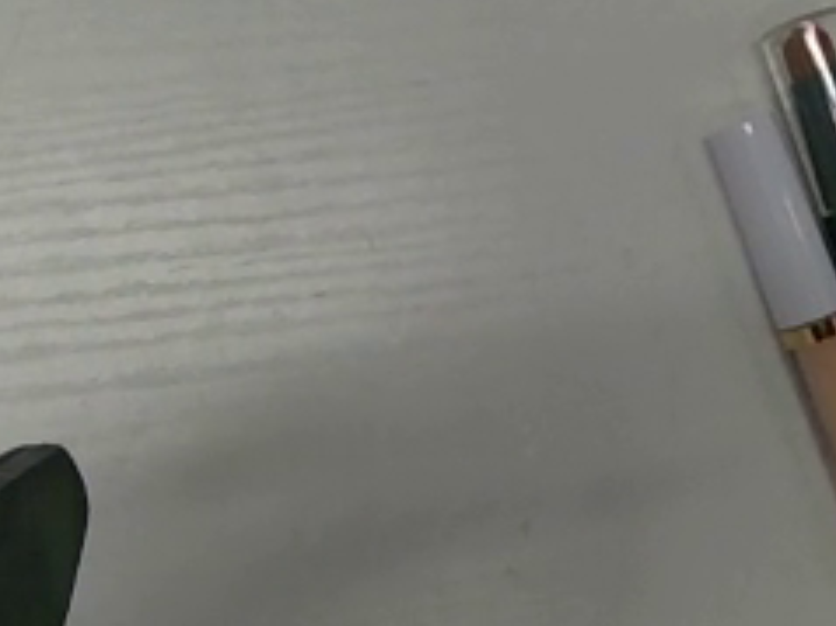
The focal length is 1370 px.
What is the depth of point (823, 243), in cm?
25.8
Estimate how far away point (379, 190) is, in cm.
24.5
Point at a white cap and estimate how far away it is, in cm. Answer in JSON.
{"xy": [760, 180], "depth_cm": 25.6}
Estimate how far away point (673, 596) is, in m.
0.25
